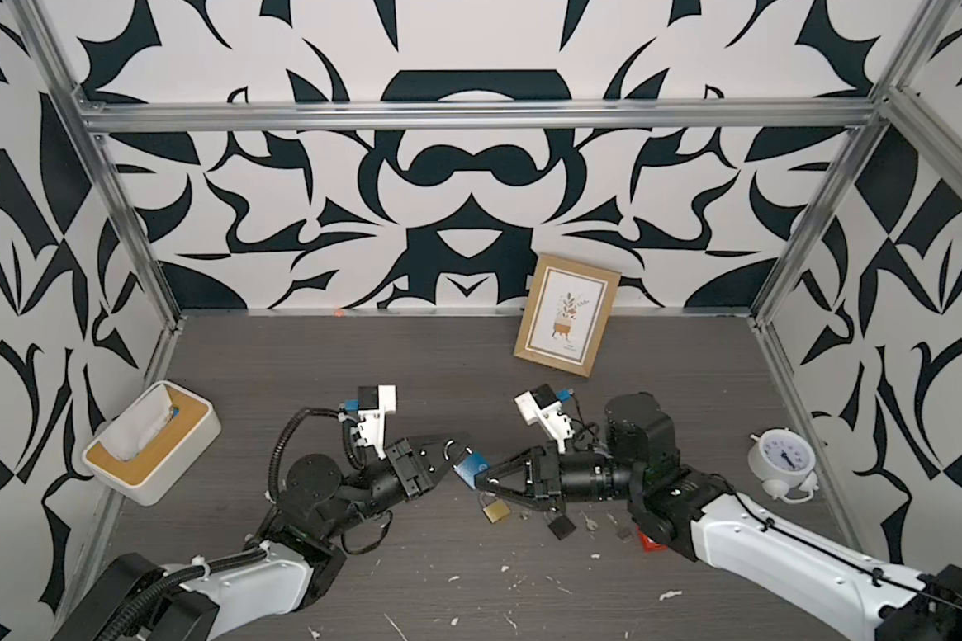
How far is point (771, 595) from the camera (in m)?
0.552
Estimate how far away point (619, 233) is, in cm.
116.8
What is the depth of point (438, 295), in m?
1.253
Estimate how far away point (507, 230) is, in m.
1.159
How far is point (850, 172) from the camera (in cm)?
102.2
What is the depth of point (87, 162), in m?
0.999
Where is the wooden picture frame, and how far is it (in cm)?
(567, 310), 111.7 cm
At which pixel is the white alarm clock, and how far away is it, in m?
(784, 461), 1.001 m
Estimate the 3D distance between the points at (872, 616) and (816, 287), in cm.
83.6
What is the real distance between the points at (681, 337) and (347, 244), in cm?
68.9
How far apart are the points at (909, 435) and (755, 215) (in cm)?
45.6
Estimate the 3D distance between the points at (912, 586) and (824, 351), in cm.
75.2
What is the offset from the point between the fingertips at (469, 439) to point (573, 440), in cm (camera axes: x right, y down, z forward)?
12.3, 0.1, -1.4
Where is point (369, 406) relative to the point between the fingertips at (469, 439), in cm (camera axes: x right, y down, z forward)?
-12.0, -4.1, -1.4
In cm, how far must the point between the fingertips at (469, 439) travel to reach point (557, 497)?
13.3
